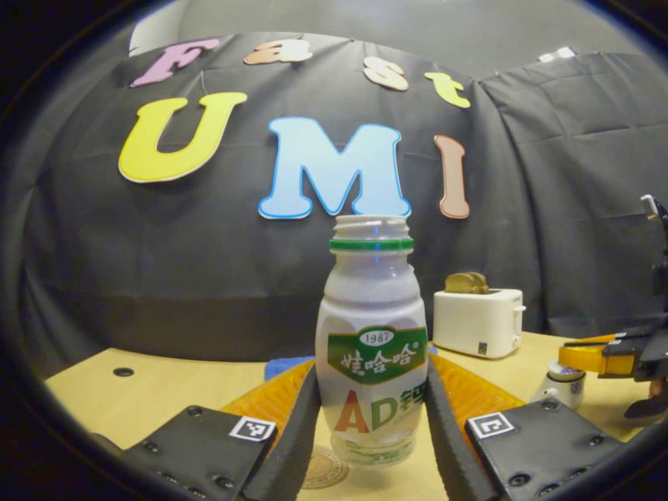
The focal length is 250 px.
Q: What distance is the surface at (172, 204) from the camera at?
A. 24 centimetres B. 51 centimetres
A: B.
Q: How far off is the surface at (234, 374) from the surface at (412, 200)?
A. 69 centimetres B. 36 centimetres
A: A.
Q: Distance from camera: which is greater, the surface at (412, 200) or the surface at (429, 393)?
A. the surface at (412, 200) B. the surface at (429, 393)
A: A.
